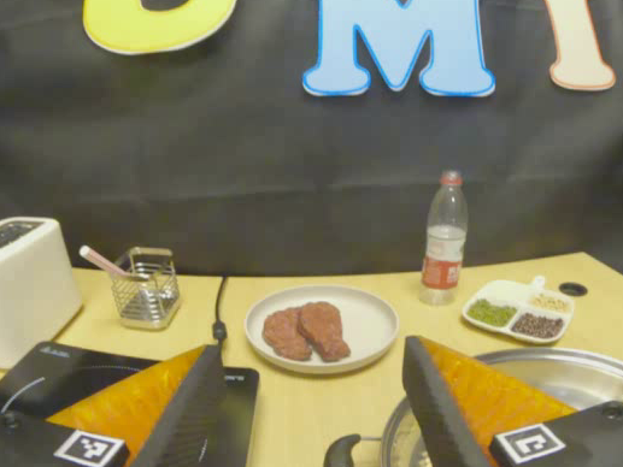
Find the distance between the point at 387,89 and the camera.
Maybe 616 millimetres.
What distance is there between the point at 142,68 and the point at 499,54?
Close to 668 millimetres.
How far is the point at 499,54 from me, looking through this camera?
600 millimetres from the camera.
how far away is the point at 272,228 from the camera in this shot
That's 686 millimetres.
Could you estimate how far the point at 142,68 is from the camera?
Somewhere near 566 millimetres.
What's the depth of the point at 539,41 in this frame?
It's about 591 millimetres away.
